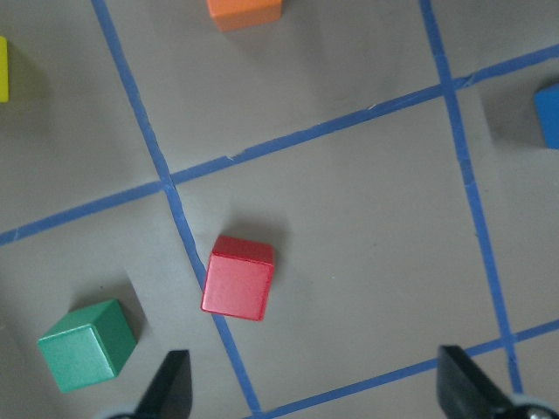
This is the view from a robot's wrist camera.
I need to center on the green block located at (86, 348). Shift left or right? Left.
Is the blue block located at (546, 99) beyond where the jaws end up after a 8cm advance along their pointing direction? Yep.
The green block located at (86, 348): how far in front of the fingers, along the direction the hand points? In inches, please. About 5.7in.
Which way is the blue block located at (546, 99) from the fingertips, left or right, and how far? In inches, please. Right by 7.8in.
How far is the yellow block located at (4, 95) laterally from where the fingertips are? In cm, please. Left by 22.9cm.
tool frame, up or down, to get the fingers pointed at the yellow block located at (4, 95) Up.
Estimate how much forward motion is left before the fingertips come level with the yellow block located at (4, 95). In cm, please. About 17.0cm.
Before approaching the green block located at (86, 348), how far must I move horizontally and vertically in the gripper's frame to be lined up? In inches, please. Left by 6.4in and down by 2.6in.
